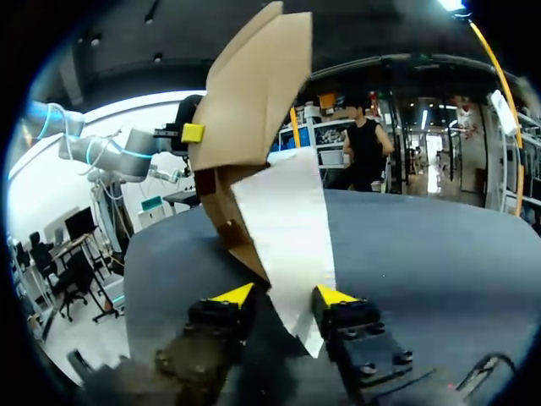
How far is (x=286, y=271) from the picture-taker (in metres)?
0.10

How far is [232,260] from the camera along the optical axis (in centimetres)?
26.6

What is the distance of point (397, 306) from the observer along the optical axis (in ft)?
0.42

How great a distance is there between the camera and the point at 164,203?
229.8 centimetres

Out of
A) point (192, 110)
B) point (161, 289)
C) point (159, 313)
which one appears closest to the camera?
point (159, 313)

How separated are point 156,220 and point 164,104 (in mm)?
2058

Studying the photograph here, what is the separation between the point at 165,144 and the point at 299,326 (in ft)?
1.65

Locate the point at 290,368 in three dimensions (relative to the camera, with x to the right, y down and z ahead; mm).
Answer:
(6, 114, 97)

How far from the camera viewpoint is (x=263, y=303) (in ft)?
0.57

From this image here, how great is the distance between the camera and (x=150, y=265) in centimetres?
27.4

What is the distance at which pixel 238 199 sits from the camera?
8.4 cm

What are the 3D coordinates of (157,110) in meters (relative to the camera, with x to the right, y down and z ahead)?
(-2.187, -1.863, 2.089)

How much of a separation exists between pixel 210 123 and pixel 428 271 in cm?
31.2

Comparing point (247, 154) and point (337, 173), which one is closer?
point (247, 154)

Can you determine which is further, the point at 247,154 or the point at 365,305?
the point at 247,154

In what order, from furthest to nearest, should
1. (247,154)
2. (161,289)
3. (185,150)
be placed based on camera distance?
(185,150) → (161,289) → (247,154)

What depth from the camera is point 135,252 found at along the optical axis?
33.8cm

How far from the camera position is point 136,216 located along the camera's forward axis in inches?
82.84

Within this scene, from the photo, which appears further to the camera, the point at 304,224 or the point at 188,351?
the point at 304,224

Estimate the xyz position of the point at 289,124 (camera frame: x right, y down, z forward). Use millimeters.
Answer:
(131, -1804, 3136)

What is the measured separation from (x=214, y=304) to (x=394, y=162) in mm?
2811

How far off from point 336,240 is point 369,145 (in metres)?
1.71

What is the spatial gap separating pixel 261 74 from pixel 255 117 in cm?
3.6
